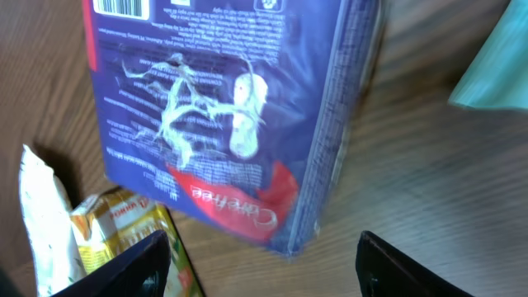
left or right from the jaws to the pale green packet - right
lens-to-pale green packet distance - 10.5 cm
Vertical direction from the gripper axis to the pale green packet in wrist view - up
